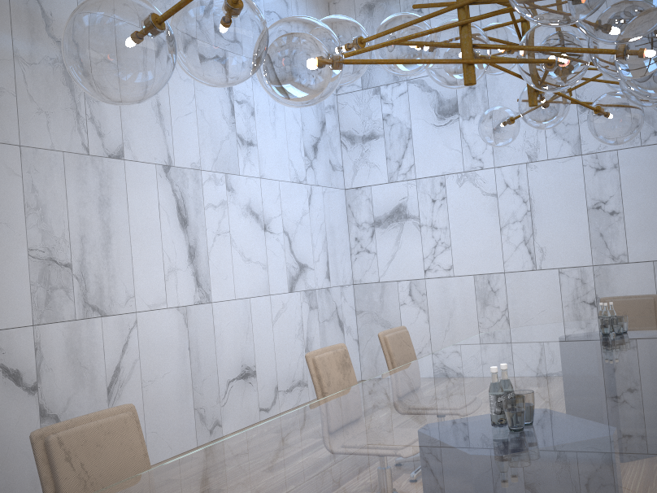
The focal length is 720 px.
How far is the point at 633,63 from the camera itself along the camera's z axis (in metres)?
2.14

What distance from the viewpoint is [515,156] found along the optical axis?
8.41 meters

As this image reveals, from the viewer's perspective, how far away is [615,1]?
190cm

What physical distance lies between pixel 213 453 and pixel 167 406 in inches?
146

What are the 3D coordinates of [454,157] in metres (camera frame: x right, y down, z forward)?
(1.54, -1.08, 8.75)

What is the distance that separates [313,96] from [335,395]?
69.0 inches

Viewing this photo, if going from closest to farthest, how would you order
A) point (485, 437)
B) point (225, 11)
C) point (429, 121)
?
point (225, 11) < point (485, 437) < point (429, 121)

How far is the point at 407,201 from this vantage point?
9045 mm

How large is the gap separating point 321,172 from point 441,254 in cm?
179

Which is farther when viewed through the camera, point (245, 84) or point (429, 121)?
point (429, 121)

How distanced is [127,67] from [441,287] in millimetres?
7387

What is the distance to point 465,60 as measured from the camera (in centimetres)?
247

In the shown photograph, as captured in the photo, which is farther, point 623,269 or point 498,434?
point 623,269

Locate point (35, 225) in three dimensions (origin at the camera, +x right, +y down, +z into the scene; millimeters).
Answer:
(-2056, -146, 5103)

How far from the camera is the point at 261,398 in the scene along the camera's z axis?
289 inches

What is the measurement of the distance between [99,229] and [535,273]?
4.98m

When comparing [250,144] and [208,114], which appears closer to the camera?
[208,114]

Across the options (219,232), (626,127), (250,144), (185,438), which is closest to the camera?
(626,127)

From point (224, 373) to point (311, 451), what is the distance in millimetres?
4516

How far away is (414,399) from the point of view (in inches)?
128

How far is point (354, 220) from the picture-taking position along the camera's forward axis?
940 centimetres

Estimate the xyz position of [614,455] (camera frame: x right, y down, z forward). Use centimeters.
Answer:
(83, 61, 208)

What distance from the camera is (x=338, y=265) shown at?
910cm
